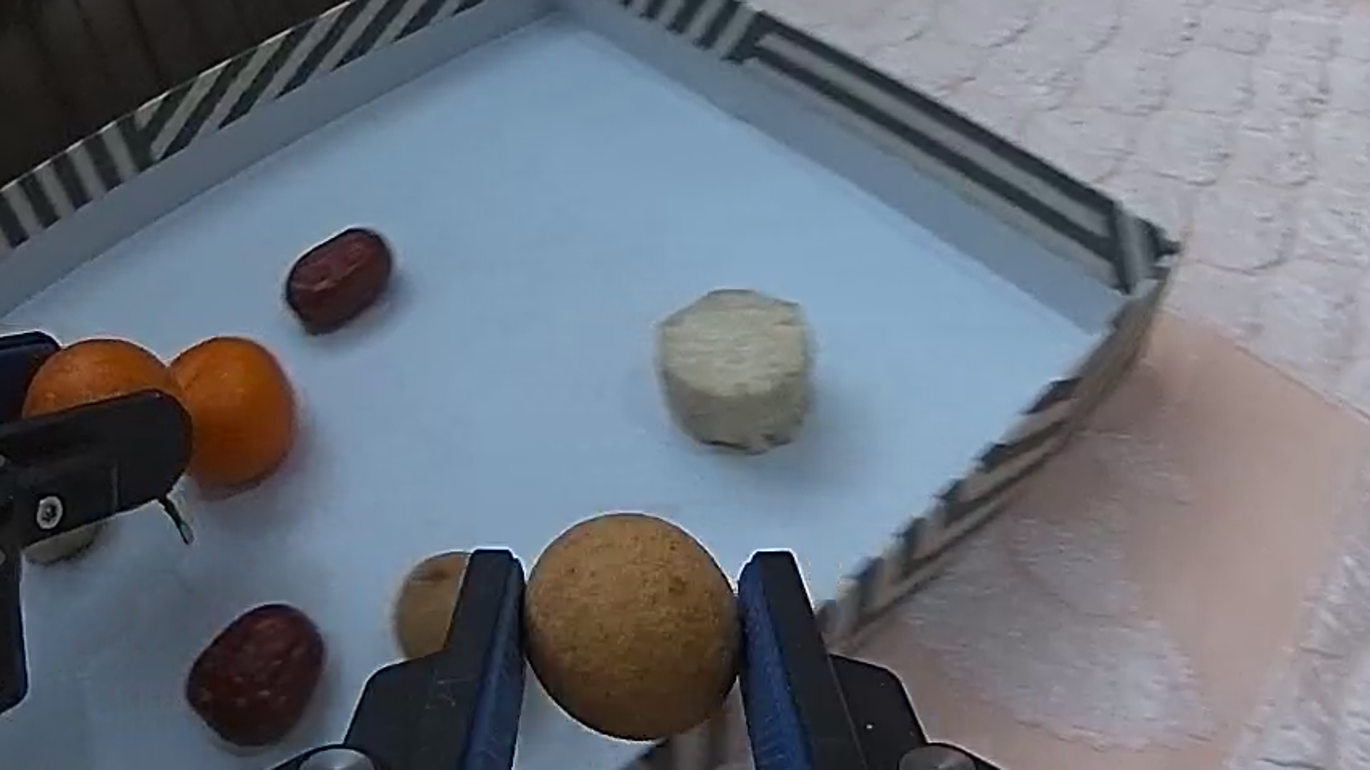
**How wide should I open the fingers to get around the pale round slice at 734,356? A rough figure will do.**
3 cm

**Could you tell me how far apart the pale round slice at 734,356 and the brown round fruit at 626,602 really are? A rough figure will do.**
9 cm

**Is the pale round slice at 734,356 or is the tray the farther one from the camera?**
The tray

